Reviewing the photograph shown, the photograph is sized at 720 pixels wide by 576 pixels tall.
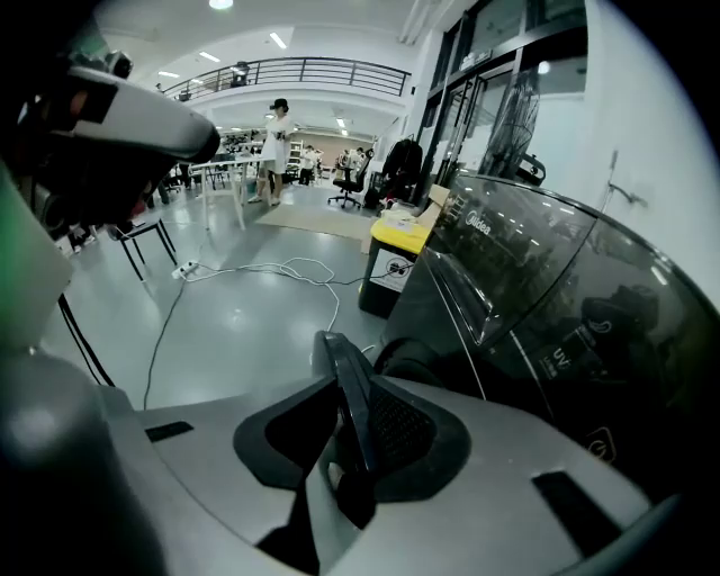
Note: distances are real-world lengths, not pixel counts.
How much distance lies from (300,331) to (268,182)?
2513mm

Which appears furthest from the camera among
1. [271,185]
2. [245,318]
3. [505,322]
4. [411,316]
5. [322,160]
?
[322,160]

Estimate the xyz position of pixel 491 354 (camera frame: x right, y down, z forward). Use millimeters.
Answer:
(106, 48, 107)

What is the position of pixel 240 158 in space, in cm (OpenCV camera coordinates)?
(-123.7, -145.6, 132.6)

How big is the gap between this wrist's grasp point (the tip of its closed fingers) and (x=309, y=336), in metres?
0.844

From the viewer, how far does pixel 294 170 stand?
13.300 feet

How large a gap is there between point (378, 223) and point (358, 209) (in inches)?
96.15

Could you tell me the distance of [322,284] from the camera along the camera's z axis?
1243 millimetres

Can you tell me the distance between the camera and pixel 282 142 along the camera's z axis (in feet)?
5.970

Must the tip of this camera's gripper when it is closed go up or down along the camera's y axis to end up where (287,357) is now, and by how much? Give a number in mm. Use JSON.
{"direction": "down", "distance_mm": 265}

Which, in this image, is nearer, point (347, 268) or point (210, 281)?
point (210, 281)

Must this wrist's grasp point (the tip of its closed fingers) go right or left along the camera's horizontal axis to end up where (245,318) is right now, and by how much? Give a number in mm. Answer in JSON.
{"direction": "left", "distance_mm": 625}

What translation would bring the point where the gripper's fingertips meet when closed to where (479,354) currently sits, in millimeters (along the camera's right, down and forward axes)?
(111, -1, 12)

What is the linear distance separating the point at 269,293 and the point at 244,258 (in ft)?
1.743

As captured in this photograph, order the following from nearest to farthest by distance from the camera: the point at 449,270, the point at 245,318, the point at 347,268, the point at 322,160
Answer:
the point at 449,270 → the point at 245,318 → the point at 347,268 → the point at 322,160

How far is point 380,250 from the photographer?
0.819 m

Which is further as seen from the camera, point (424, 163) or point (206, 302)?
point (424, 163)

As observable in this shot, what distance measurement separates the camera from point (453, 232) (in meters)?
0.188

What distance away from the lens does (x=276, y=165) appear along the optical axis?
6.483 ft

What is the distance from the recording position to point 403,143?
219.9 cm

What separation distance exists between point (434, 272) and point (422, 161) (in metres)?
3.334

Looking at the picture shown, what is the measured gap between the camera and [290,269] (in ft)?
4.256

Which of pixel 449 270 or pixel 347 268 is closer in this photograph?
pixel 449 270

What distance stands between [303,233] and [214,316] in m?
1.323

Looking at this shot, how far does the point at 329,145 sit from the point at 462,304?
20.146ft

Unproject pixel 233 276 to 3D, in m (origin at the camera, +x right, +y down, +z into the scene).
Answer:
(-0.909, -0.126, 1.108)

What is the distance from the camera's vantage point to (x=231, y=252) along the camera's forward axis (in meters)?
1.316
